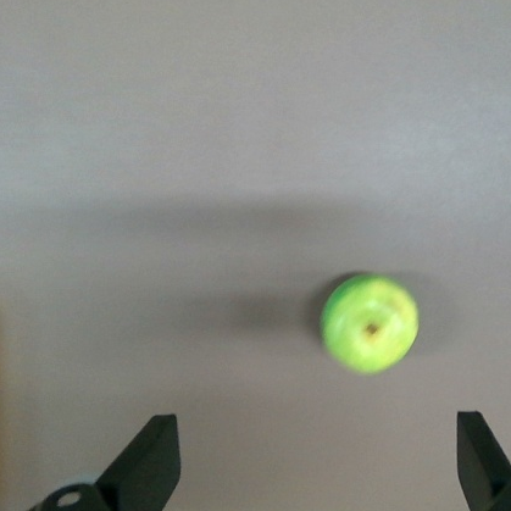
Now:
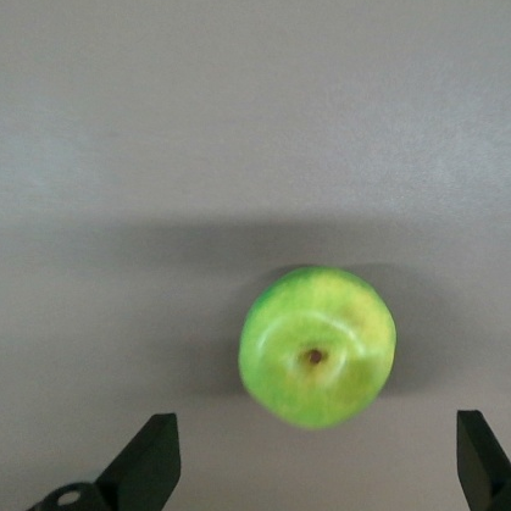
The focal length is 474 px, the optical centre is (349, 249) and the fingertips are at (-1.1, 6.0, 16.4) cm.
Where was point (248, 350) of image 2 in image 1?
[332, 324]
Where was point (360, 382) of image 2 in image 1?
[398, 344]
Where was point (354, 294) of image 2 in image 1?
[395, 291]
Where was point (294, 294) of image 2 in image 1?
[361, 292]
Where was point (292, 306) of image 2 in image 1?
[359, 299]
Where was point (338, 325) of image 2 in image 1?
[386, 310]
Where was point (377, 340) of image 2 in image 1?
[408, 320]
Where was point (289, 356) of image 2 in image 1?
[357, 329]
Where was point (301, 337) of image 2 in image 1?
[365, 317]
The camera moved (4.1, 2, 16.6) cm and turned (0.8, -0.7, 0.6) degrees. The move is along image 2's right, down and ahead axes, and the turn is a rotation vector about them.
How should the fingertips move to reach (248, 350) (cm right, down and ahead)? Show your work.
Match in image 1: (332, 324)
Lens distortion: small
Corrected for the turn = (332, 324) rotated by (-0.8, 0.7, -0.6) degrees = (339, 331)
Parallax in x = 339 − 248 = 91 px
Pixels from centre = 339 − 349 = -10 px
Depth = (focal length × move right − pixels from centre × move ahead) ÷ parallax = (474 × 4.1 − (-10) × 16.6) ÷ 91 = (1943.4 − (-166)) ÷ 91 = 2109.4 ÷ 91 = 23.2 cm
Right of the camera = (x − centre x) × depth ÷ focal length = (248 − 349) × 23.2 ÷ 474 = -4.9 cm
Down from the camera = (y − centre y) × depth ÷ focal length = (350 − 249) × 23.2 ÷ 474 = 4.9 cm
Offset = (right, down, depth) − fingertips = (-4.9, 4.9, 23.2) − (-1.1, 6.0, 16.4) = (-3.8, -1.1, 6.8) cm
Between the fingers? no
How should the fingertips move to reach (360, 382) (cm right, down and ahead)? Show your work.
Match in image 1: (398, 344)
Lens distortion: small
Corrected for the turn = (398, 344) rotated by (-0.8, 0.7, -0.6) degrees = (405, 350)
Parallax in x = 405 − 360 = 45 px
Pixels from centre = 405 − 349 = 56 px
Depth = (focal length × move right − pixels from centre × move ahead) ÷ parallax = (474 × 4.1 − 56 × 16.6) ÷ 45 = (1943.4 − 929.6) ÷ 45 = 1013.8 ÷ 45 = 22.5 cm
Right of the camera = (x − centre x) × depth ÷ focal length = (360 − 349) × 22.5 ÷ 474 = 0.5 cm
Down from the camera = (y − centre y) × depth ÷ focal length = (382 − 249) × 22.5 ÷ 474 = 6.3 cm
Offset = (right, down, depth) − fingertips = (0.5, 6.3, 22.5) − (-1.1, 6.0, 16.4) = (1.6, 0.3, 6.1) cm
Between the fingers? no
